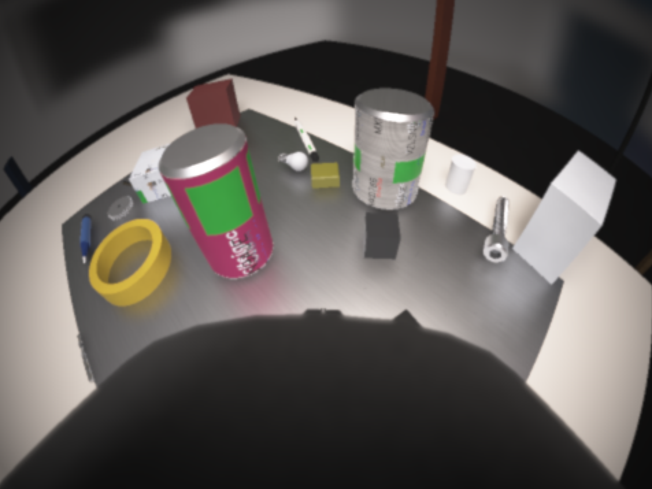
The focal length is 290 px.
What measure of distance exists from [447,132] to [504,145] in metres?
0.564

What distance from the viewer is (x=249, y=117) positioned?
46.5cm

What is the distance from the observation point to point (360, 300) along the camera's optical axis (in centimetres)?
23.3

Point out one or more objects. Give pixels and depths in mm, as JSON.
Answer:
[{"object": "bulb", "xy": [295, 160], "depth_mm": 332}, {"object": "can", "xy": [219, 197], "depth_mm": 178}, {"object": "cube", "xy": [381, 236], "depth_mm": 237}, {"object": "block", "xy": [325, 176], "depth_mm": 314}, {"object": "bolt", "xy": [497, 240], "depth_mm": 236}]

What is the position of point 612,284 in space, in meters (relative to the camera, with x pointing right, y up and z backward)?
(0.345, -0.046, -0.217)

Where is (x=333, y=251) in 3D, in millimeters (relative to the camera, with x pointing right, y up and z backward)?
(7, -6, -266)

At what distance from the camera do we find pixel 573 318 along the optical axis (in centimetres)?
20.1

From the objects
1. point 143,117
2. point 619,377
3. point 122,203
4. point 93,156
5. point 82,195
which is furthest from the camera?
point 143,117

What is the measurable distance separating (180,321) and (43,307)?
0.229m

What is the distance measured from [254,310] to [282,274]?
42 mm

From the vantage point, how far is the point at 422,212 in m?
0.294

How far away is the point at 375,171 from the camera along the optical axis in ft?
0.859

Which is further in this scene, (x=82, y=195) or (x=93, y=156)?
(x=93, y=156)

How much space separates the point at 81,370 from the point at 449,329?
344mm

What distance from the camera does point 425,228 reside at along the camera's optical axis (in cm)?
28.1

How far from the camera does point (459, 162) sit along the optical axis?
0.292m

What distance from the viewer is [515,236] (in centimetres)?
27.0

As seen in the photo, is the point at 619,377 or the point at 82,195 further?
the point at 82,195
